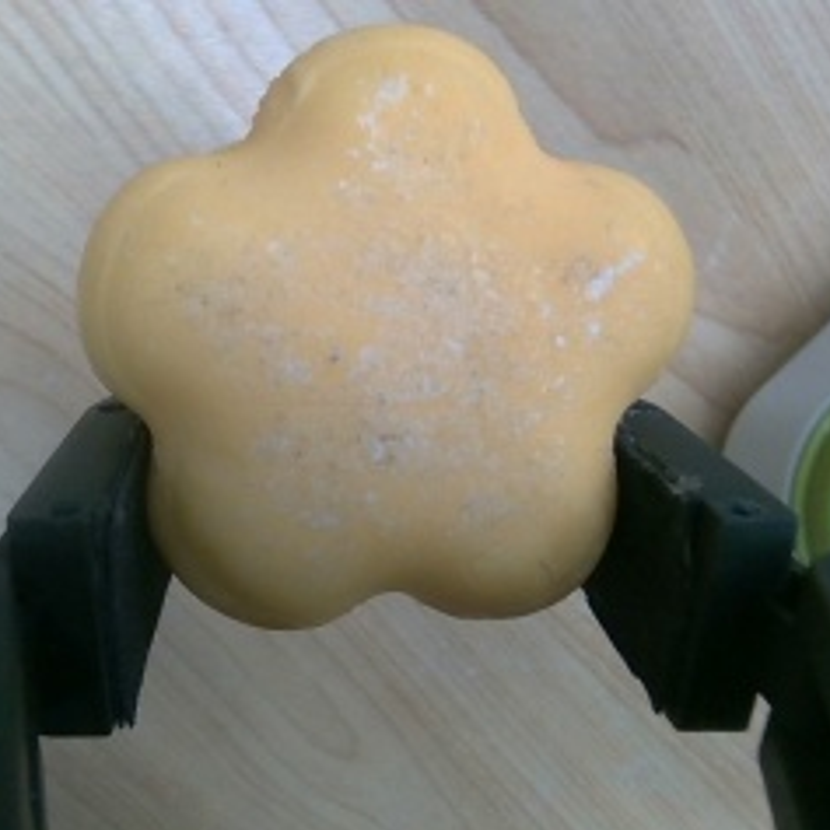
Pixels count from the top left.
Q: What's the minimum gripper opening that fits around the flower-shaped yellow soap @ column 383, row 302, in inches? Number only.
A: 2.4
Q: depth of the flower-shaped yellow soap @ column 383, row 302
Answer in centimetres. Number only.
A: 7.0
